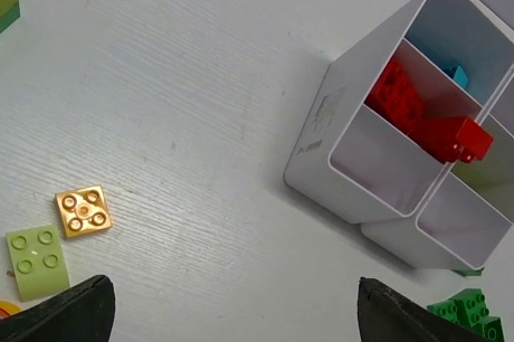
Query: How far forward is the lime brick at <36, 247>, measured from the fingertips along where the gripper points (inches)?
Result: approx. 3.7 inches
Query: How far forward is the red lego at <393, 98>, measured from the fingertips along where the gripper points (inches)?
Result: approx. 8.4 inches
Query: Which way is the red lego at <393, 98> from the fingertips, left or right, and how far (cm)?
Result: right by 11.4 centimeters
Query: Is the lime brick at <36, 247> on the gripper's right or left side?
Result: left
